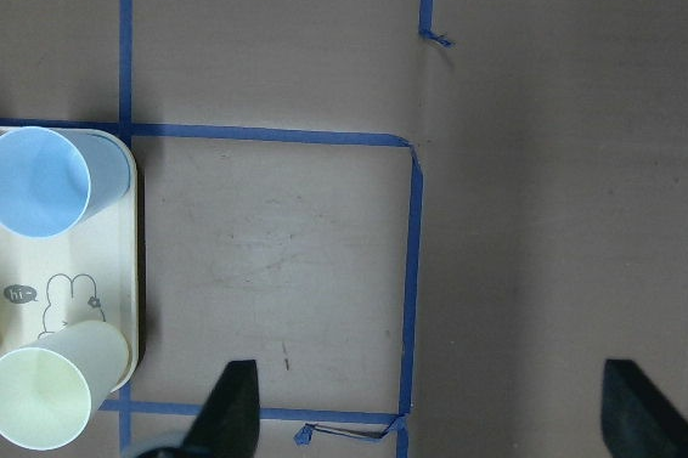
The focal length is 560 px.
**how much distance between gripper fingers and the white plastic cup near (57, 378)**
0.429 metres.

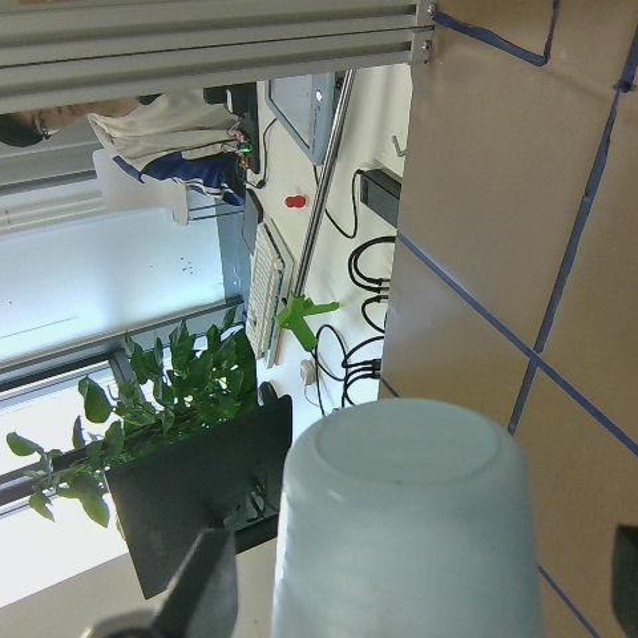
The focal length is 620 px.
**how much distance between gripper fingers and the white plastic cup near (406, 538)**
0.030 metres.

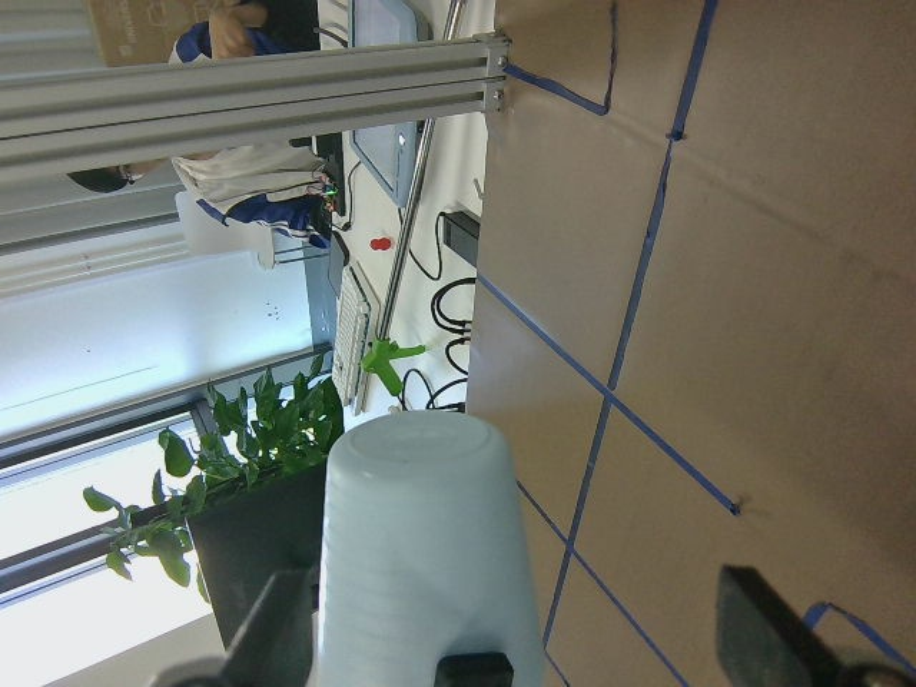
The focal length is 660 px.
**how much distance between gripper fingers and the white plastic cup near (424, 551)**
0.042 metres.

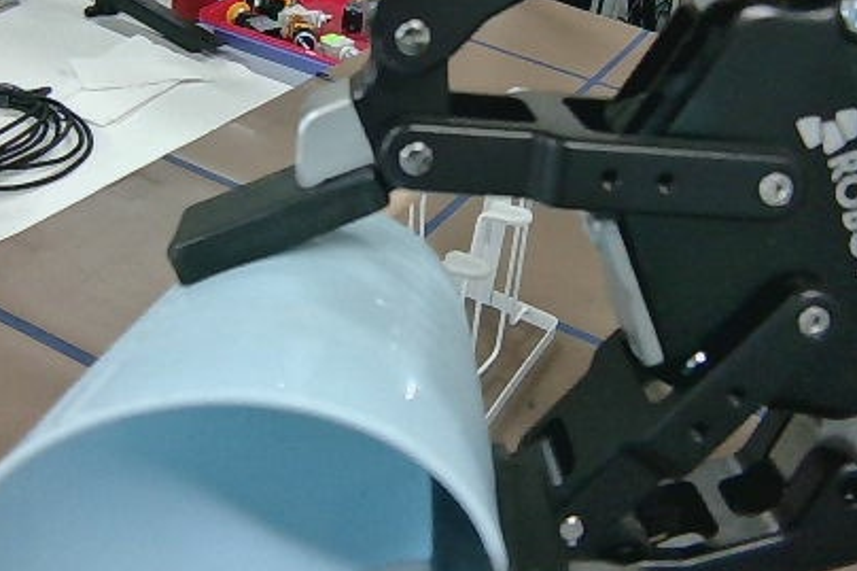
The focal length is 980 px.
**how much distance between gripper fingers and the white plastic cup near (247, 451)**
0.055 metres.

